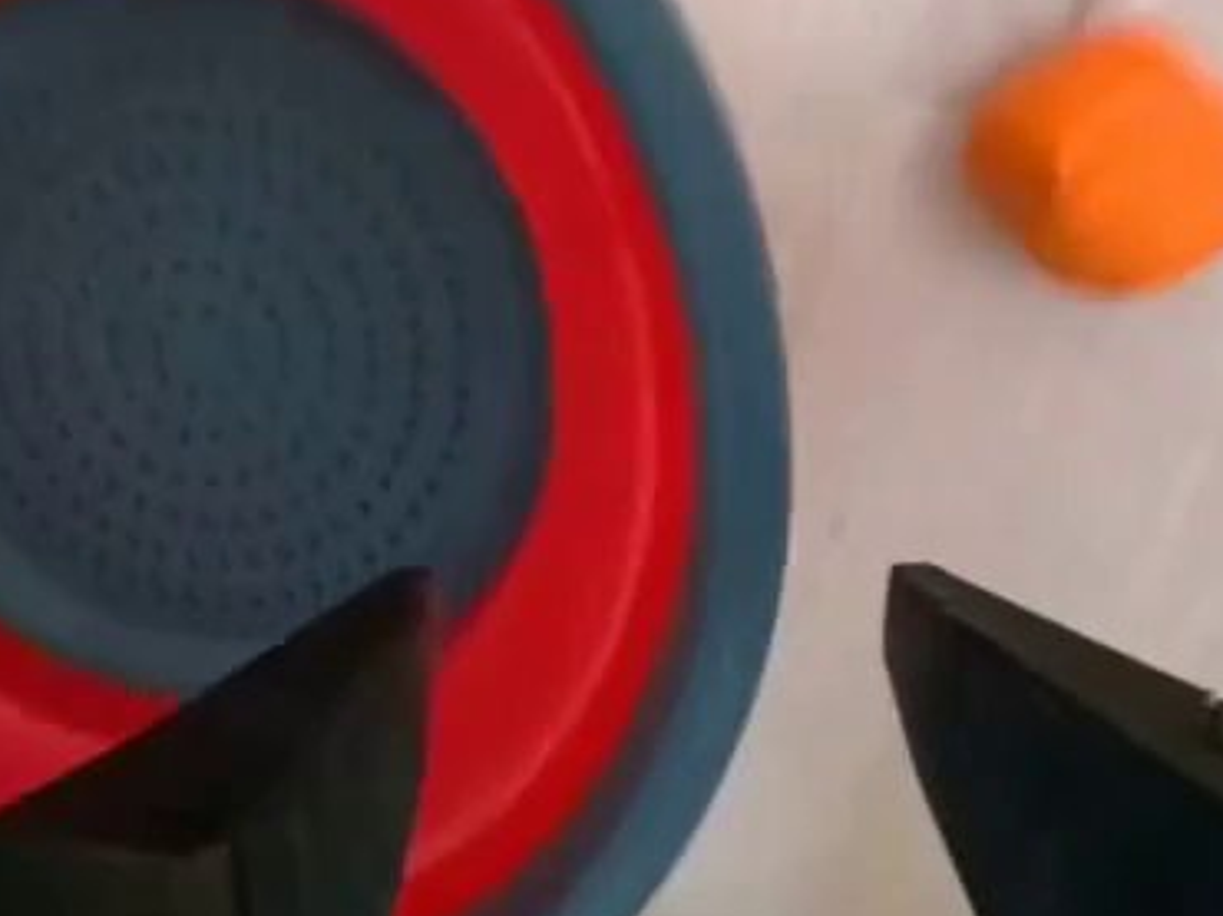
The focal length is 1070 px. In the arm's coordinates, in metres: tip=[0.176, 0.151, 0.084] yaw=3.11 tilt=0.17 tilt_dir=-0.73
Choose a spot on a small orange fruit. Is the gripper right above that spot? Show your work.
Small orange fruit: at (1112, 137)
Where the gripper would land: (677, 412)
Offset right in the picture ≈ 0.057 m
Offset up in the picture ≈ 0.049 m
Picture right, in the arm's axes = (cos(yaw), sin(yaw)) = (cos(3.11), sin(3.11)) = (-1.000, 0.032)
Picture up, in the arm's axes = (-sin(yaw), cos(yaw)) = (-0.032, -1.000)
Move = offset right * picture right + offset up * picture up = 0.057 * (-1.000, 0.032) + 0.049 * (-0.032, -1.000) = (-0.059, -0.047) m
Target = tip + move = (0.176, 0.151) + (-0.059, -0.047) = (0.117, 0.104) m
Distance to move = sqrt((-0.059)^2 + (-0.047)^2) = 0.075 m
Lined up (within 0.02 m)? 0.075 >= 0.02, so no
